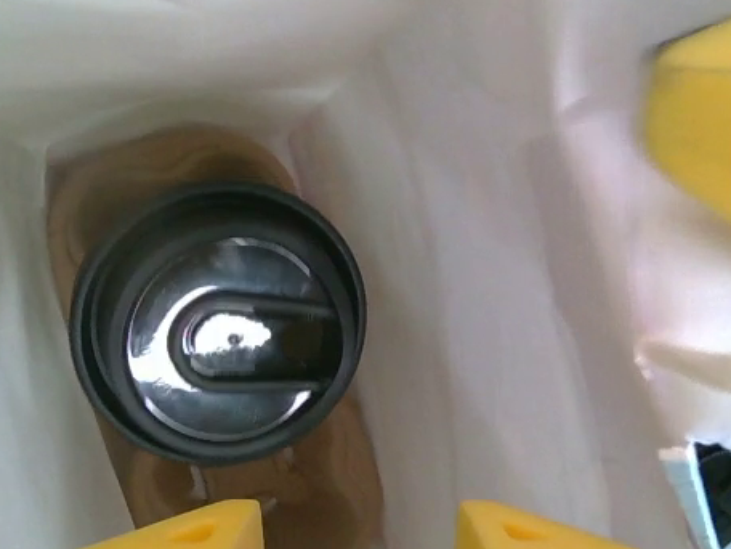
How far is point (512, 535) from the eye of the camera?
0.08m

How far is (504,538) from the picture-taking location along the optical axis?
2.97 inches

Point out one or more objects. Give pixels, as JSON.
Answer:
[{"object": "lidded cup", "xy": [217, 323]}, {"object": "bag", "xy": [486, 230]}]

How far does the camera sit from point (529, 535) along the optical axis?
0.08m

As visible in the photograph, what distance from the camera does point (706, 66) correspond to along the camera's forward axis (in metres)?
0.06
